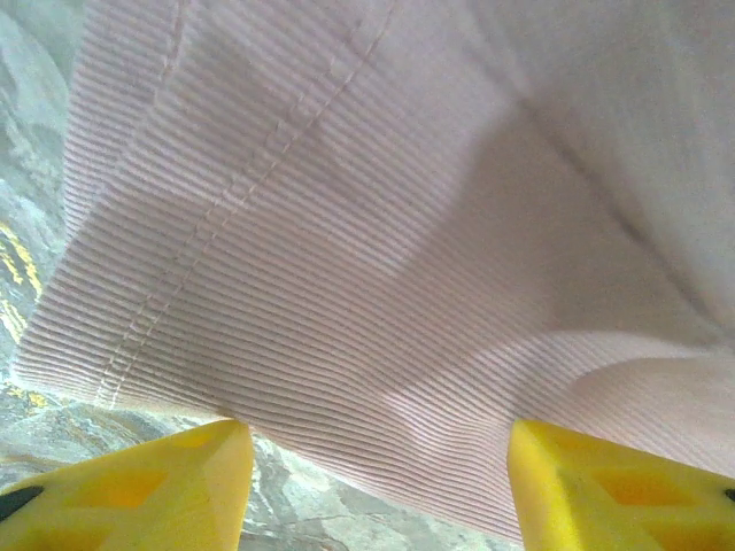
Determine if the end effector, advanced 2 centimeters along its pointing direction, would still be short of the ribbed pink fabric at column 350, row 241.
no
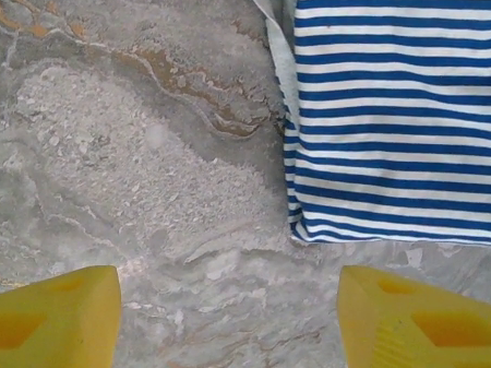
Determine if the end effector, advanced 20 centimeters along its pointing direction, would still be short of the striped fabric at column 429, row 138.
no
